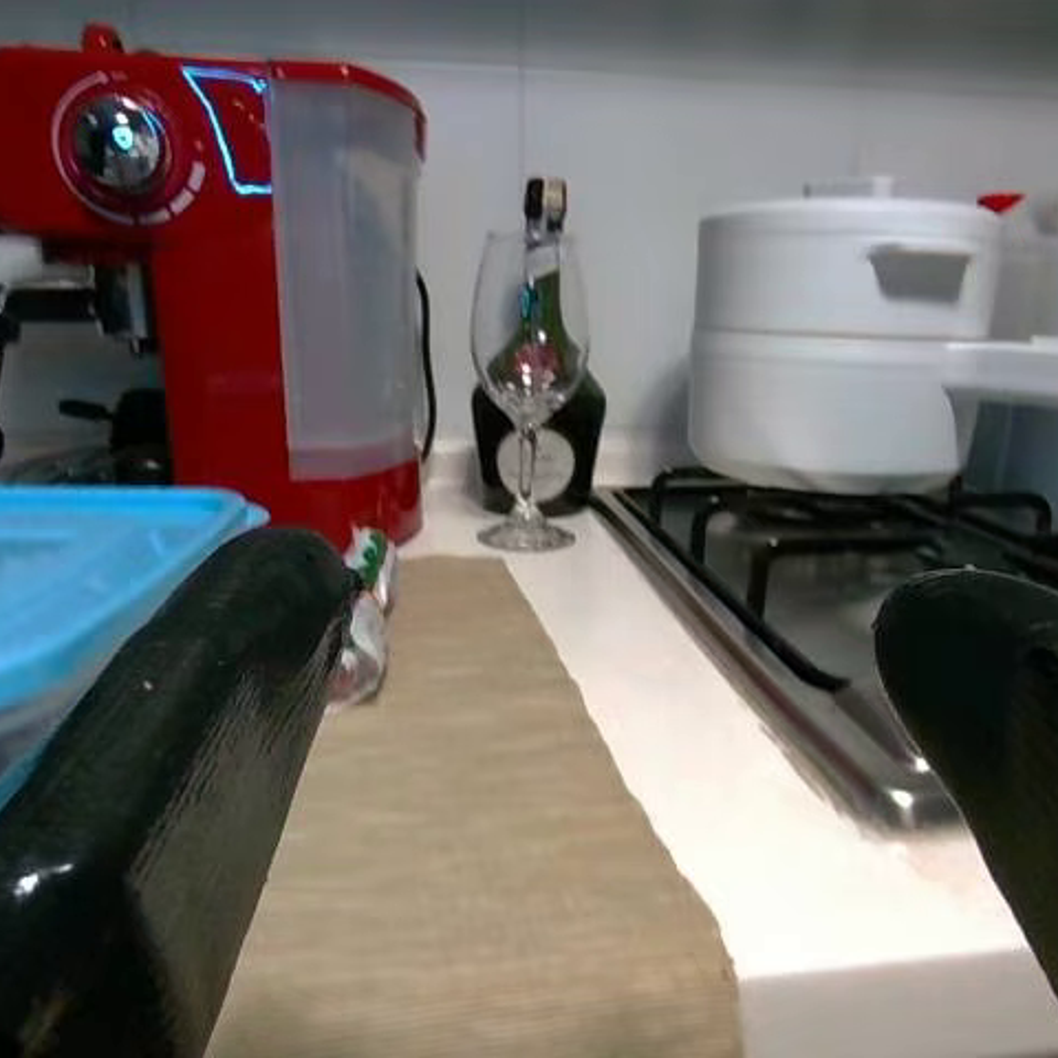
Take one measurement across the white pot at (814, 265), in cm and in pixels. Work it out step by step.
True span: about 17.2 cm
Edges: (700, 263), (997, 270)
Span in pixels = sqrt((997 - 700)^2 + (270 - 263)^2) = 297 px
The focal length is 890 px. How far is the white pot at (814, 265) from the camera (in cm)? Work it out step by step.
Distance from the camera = focal length * true span / span in pixels = 890 * 17.2 / 297 = 51.5 cm
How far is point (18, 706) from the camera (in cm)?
17.3
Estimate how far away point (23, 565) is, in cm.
24.1
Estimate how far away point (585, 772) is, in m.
0.288
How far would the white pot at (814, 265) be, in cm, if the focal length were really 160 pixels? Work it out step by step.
Distance from the camera = focal length * true span / span in pixels = 160 * 17.2 / 297 = 9.3 cm
